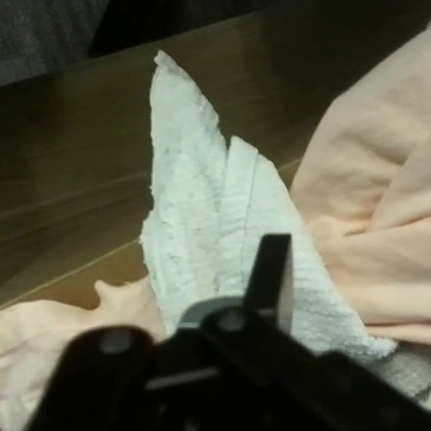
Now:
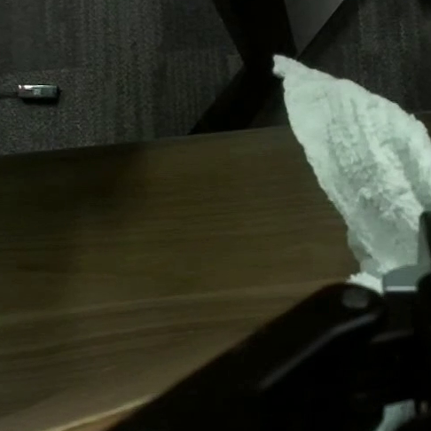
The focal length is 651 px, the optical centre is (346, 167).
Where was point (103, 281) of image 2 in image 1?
[57, 179]
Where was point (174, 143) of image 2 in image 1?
[79, 68]
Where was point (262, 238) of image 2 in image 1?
hidden
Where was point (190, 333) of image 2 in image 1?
[130, 203]
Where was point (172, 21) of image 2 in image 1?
out of view
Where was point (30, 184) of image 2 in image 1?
out of view
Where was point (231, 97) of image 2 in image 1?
out of view
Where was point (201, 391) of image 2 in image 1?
on the gripper
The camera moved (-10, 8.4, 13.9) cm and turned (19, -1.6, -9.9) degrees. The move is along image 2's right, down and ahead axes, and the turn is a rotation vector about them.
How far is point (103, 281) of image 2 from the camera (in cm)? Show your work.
Match in image 1: (57, 179)
Lens distortion: small
Without the rotation = (57, 179) rotated by (-19, 1.6, 9.9) degrees = (48, 350)
Disparity in y = 350 - 281 = 69 px
Pixels from centre = 350 - 167 = 183 px
Depth = (focal length * move down - pixels from centre * move ahead) / disparity = (651 * 8.4 - 183 * 13.9) / 69 = (5468.4 - 2543.7) / 69 = 2924.7 / 69 = 42.4 cm
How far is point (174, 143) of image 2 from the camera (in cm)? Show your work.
Match in image 1: (79, 68)
Lens distortion: small
Without the rotation = (79, 68) rotated by (-19, 1.6, 9.9) degrees = (104, 242)
Disparity in y = 242 - 143 = 99 px
Pixels from centre = 242 - 167 = 75 px
Depth = (focal length * move down - pixels from centre * move ahead) / disparity = (651 * 8.4 - 75 * 13.9) / 99 = (5468.4 - 1042.5) / 99 = 4425.9 / 99 = 44.7 cm
